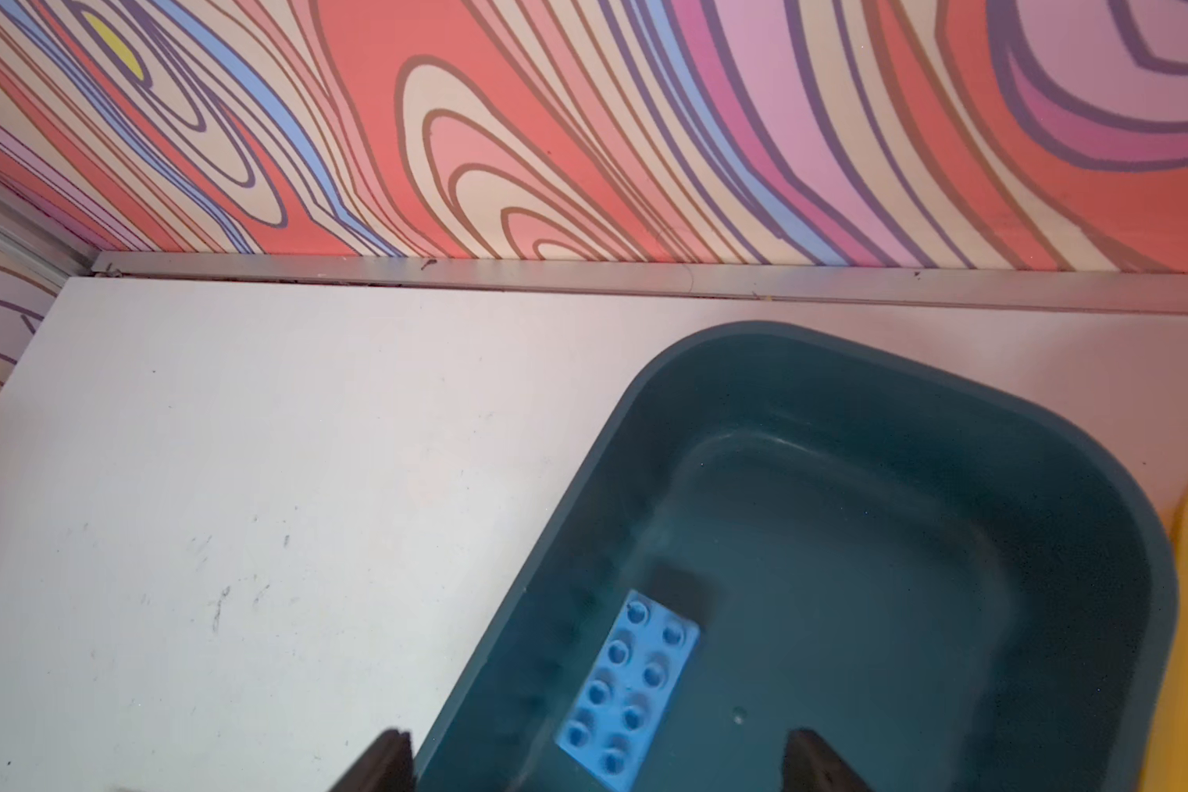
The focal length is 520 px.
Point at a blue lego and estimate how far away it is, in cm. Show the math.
Position in the image: (606, 733)
Opposite edges: (589, 673), (664, 711)
Apparent size = sqrt((664 - 589)**2 + (711 - 673)**2) = 84 px
True size ~ 3.1 cm
Depth = focal length * true size / apparent size = 520 * 3.1 / 84 = 19.2 cm
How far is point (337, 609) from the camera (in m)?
0.277
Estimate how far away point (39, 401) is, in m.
0.408
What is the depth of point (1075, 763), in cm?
13.6
